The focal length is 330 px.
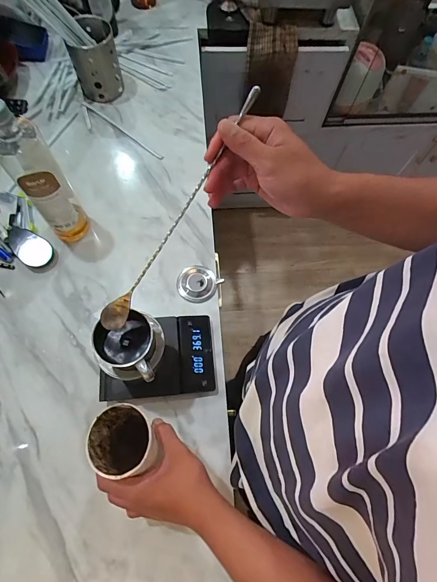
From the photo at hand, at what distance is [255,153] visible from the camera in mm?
315

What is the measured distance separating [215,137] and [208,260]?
334 mm

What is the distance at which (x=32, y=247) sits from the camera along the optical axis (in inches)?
24.37

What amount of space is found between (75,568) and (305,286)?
1.328 metres

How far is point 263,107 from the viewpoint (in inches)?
43.46

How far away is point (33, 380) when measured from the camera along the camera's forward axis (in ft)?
1.784

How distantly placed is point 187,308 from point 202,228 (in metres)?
0.168

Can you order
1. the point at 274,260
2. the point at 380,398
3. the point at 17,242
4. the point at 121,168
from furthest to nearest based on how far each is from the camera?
1. the point at 274,260
2. the point at 121,168
3. the point at 17,242
4. the point at 380,398

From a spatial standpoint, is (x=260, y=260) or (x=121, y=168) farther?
(x=260, y=260)

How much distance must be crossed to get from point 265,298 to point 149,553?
3.765 ft

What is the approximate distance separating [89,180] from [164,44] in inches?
18.71

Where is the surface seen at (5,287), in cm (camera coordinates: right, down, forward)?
(-38.6, -0.6, 60.3)

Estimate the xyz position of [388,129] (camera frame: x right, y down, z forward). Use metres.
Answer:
(0.644, -0.615, 1.263)

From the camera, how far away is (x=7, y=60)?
78.7 centimetres

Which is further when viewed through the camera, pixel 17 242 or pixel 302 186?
pixel 17 242

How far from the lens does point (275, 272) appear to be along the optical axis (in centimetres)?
156.2

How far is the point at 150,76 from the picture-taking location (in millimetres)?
833

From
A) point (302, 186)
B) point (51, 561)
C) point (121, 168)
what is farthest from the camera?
point (121, 168)

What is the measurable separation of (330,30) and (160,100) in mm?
543

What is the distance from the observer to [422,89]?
1155mm

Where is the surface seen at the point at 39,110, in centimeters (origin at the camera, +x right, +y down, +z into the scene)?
(-40.8, -41.0, 75.5)

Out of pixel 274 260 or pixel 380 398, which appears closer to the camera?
pixel 380 398

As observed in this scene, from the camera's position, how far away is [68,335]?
578mm
